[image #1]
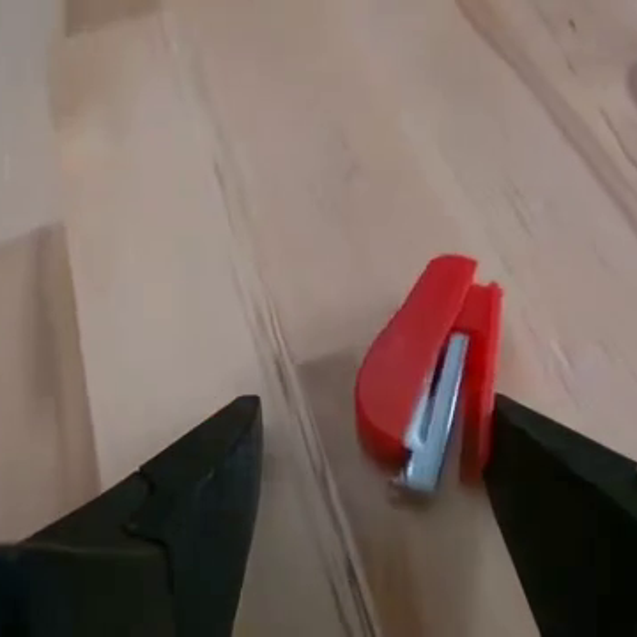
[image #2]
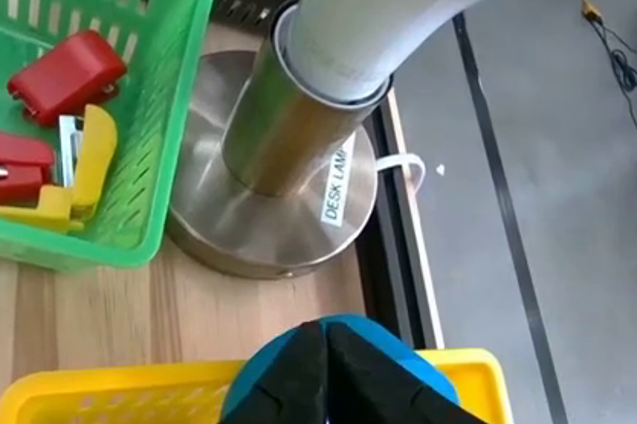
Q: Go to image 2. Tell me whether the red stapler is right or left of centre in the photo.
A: left
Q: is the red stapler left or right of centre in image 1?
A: right
